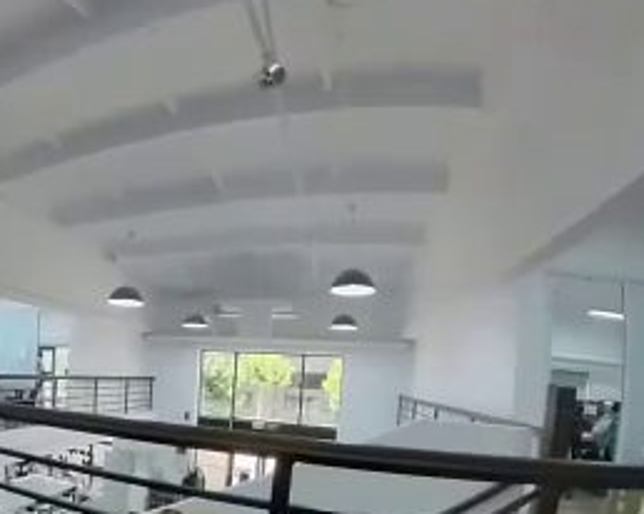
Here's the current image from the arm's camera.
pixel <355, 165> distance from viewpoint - 5.0 m
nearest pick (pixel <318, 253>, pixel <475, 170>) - pixel <475, 170>
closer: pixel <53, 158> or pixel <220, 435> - pixel <220, 435>
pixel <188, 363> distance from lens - 6.5 m
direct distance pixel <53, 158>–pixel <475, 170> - 4.5 m
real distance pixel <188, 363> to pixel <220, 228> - 2.6 m
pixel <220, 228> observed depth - 6.1 m
